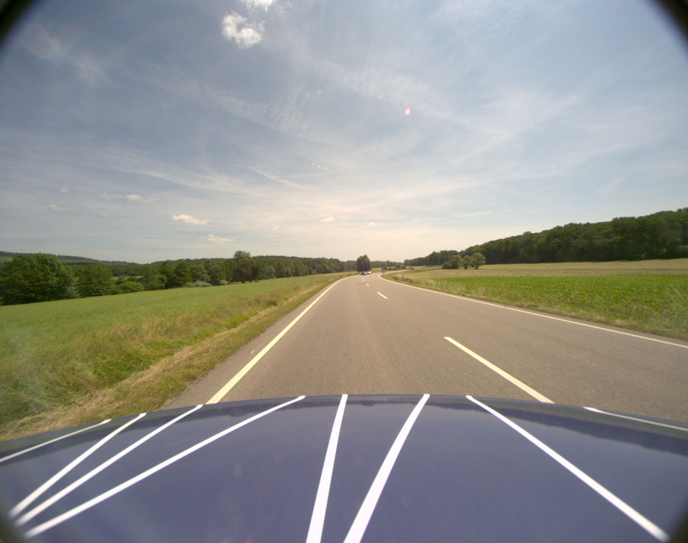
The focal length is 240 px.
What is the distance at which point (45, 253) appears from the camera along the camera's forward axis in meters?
76.0

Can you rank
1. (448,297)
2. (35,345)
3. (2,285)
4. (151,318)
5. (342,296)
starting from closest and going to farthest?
(35,345), (151,318), (448,297), (342,296), (2,285)

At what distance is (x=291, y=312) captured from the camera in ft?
32.4

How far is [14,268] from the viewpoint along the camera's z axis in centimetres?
7091

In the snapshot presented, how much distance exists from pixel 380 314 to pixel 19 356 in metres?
10.4

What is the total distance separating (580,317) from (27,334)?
18841 mm

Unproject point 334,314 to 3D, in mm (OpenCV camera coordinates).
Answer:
(-409, 1575, 9394)

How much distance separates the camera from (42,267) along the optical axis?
72.6 metres

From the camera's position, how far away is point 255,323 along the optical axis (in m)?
8.79

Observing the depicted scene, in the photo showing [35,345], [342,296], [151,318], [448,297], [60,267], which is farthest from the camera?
[60,267]

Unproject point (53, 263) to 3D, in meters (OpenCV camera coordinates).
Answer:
(-90.47, -3.21, 74.92)

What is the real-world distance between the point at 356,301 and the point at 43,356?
10839 mm

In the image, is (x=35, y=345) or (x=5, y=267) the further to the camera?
(x=5, y=267)

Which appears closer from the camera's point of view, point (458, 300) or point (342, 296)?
point (458, 300)

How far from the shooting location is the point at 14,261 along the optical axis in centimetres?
7030

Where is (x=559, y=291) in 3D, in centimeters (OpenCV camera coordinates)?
(1923, 158, 2172)

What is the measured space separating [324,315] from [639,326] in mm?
9479

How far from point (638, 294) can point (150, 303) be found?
3971cm

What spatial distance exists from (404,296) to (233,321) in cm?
1004

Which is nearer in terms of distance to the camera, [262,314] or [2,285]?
[262,314]

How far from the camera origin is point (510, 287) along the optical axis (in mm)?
28265

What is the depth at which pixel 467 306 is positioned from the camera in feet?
35.4

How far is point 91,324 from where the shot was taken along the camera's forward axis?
10.3 meters
